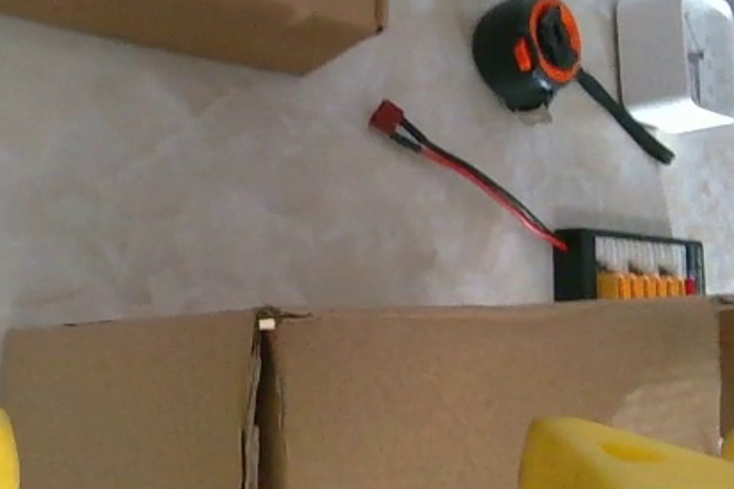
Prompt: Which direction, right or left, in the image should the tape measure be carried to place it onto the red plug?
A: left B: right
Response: A

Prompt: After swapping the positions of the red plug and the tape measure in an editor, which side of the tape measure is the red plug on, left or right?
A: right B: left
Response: A

